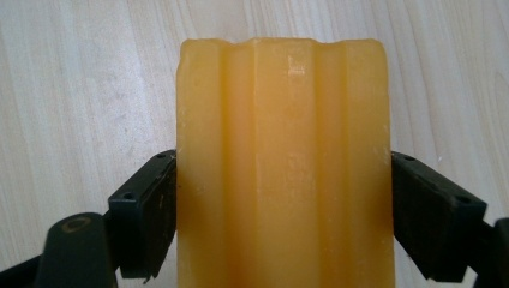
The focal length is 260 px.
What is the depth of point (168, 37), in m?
0.17
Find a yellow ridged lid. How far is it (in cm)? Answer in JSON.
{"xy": [286, 167], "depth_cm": 7.6}
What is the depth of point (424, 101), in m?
0.17
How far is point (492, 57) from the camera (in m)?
0.17
